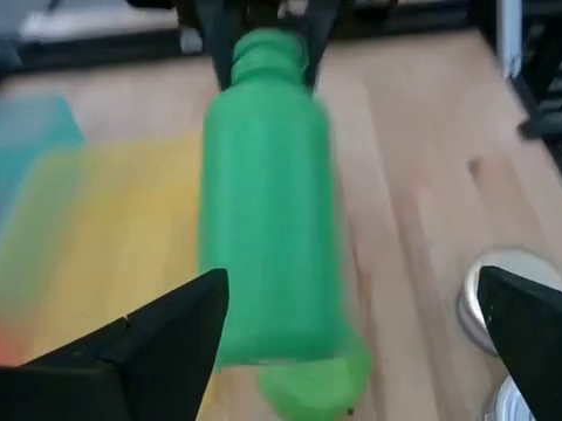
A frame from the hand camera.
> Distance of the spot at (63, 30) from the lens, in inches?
26.0 in
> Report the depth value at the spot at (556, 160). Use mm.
386 mm
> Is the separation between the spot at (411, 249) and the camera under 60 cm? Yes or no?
Yes
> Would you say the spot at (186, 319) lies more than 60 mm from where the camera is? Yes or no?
Yes
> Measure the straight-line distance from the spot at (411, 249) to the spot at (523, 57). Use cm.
41.8 cm
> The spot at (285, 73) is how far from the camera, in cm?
21.1 cm
